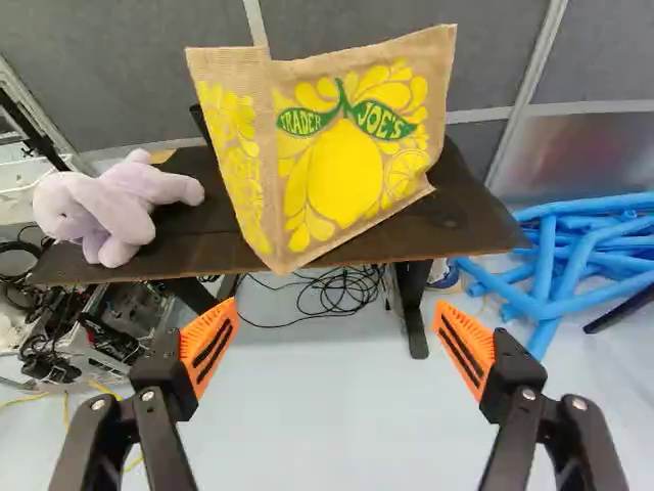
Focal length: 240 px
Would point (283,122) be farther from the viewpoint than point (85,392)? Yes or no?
no

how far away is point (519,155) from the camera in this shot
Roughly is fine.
roughly 0.99 meters

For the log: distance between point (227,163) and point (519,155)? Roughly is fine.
roughly 1.15 meters

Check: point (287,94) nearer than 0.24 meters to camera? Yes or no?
no

